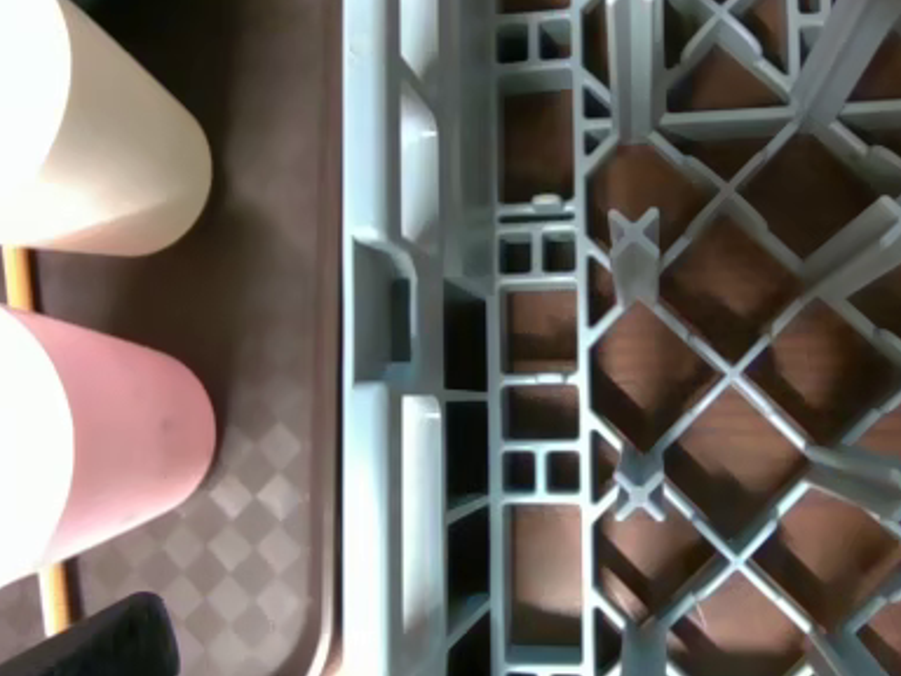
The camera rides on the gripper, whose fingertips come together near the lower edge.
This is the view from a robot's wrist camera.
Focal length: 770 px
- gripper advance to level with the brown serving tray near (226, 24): 22.1 cm
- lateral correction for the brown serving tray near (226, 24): left: 11.0 cm
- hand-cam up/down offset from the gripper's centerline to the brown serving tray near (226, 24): up: 7.3 cm
